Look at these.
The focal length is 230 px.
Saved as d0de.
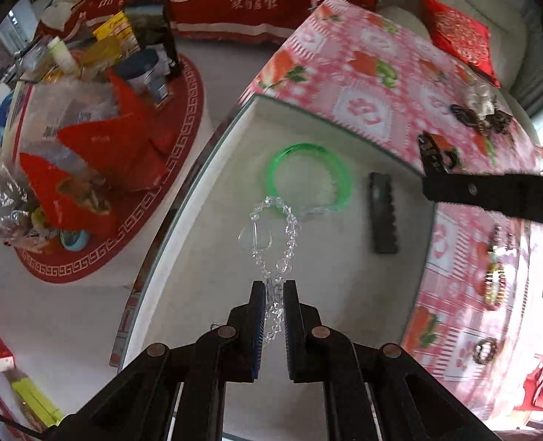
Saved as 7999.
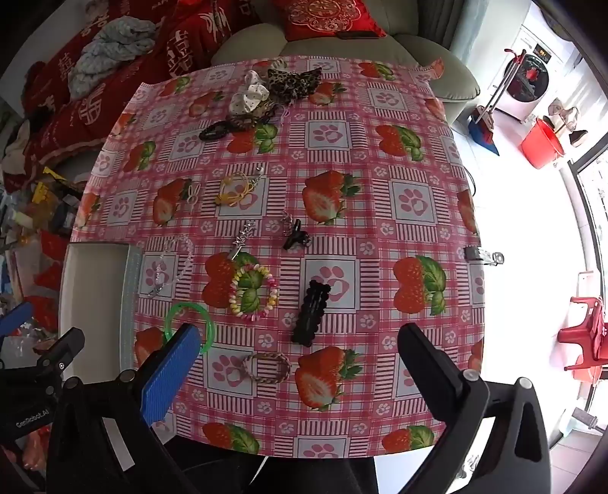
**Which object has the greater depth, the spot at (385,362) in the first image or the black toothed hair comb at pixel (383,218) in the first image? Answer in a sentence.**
The black toothed hair comb at pixel (383,218) in the first image, it's more distant.

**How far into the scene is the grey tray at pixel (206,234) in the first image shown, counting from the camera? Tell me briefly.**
About 19.2 centimeters from the camera.

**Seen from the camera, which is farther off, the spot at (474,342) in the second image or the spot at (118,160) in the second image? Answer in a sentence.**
The farther one is the spot at (118,160) in the second image.

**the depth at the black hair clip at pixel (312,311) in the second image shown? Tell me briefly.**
27.8 centimeters or so.

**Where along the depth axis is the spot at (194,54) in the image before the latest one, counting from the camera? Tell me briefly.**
93.8 centimeters from the camera.

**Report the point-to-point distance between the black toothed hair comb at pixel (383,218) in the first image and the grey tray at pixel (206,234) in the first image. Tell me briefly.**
About 16.6 centimeters apart.

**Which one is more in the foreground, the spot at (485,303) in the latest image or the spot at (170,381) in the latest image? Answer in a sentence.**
Pretty sure it's the spot at (170,381) in the latest image.

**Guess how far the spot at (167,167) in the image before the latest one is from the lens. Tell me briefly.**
Depth: 42.4 centimeters.

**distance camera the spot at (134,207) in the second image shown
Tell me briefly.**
34.3 centimeters, roughly.

